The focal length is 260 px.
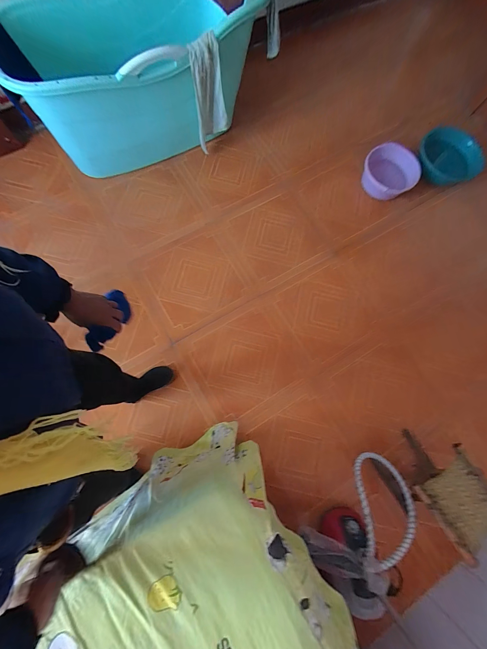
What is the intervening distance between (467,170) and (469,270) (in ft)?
1.807

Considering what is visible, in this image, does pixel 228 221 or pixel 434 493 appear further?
pixel 228 221

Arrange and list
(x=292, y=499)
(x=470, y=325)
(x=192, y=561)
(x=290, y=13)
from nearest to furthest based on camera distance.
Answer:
(x=192, y=561), (x=292, y=499), (x=470, y=325), (x=290, y=13)

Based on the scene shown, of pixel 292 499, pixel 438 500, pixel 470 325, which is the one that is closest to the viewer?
pixel 438 500

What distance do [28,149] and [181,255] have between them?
1.031 metres

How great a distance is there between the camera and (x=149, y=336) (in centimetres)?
122.8

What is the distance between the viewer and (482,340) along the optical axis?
50.43 inches

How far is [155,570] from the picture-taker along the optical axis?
546 mm

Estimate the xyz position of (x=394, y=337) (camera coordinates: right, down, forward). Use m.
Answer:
(0.753, 0.064, 1.278)

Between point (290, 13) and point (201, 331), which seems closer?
point (201, 331)

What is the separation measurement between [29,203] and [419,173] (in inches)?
79.32

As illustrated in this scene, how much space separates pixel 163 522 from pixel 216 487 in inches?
5.17

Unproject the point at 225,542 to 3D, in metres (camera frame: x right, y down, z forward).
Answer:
(-0.040, 0.472, 0.554)

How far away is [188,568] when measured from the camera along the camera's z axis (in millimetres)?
546

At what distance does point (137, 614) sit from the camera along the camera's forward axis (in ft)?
1.739

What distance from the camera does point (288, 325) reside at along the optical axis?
1270 mm

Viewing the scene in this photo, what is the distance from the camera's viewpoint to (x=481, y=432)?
3.795ft

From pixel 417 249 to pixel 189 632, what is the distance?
1.727 m

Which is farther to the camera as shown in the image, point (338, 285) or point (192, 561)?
point (338, 285)

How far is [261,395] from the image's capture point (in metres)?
1.196

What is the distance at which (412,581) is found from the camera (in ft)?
3.494

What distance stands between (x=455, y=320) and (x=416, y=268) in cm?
33.2

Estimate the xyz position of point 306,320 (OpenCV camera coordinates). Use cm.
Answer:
(31.2, -1.8, 128.0)
